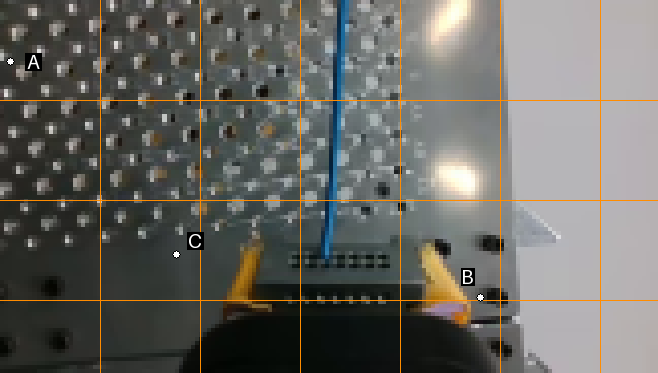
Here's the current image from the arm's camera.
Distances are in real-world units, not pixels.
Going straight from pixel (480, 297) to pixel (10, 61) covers twenty-eight centimetres.
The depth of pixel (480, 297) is twenty-six centimetres.
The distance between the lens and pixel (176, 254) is twenty-five centimetres.
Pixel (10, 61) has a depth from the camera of twenty-four centimetres.
